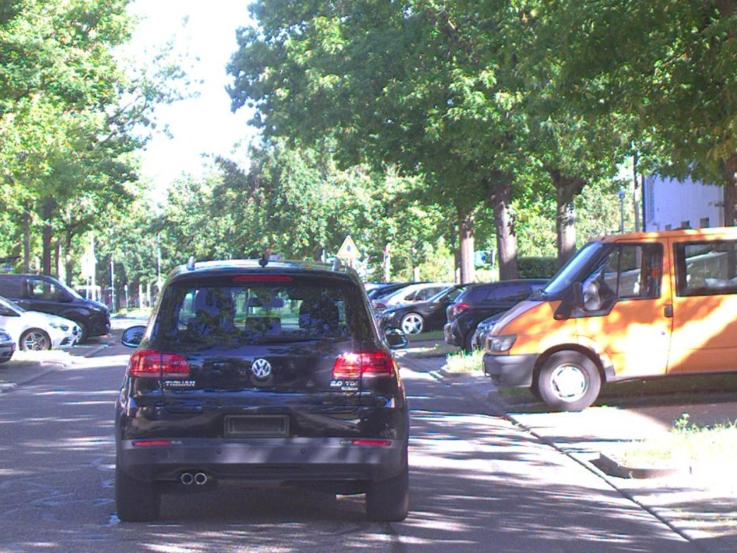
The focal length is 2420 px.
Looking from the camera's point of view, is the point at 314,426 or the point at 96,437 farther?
the point at 96,437

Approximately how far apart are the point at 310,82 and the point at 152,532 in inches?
1782

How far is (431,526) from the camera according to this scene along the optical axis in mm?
14849

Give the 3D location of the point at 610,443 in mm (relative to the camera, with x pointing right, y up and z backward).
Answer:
(2181, -1495, -21792)

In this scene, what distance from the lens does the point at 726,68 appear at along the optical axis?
30.4 metres

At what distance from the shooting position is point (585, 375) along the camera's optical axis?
27.4 m

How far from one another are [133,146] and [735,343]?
165ft

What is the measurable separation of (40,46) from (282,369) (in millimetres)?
30832

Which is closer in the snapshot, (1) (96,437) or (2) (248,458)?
(2) (248,458)

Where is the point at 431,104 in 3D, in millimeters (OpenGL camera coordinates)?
(1531, 4152, -58988)

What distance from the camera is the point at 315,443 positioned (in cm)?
1415

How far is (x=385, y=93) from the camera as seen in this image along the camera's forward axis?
2062 inches

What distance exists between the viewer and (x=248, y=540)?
45.8 feet

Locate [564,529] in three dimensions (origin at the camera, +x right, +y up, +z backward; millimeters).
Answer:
(1185, -1520, -14613)

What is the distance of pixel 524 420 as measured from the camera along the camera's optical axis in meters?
25.3

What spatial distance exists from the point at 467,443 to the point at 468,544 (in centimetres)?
796

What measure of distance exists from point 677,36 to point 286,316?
1595cm

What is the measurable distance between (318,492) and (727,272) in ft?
43.8

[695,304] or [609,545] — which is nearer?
[609,545]

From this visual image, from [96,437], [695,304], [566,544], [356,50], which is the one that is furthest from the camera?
[356,50]

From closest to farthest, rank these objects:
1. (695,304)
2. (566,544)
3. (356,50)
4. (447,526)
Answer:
(566,544) < (447,526) < (695,304) < (356,50)

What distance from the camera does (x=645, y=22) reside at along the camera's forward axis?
29775 millimetres

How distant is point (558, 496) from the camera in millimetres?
16644
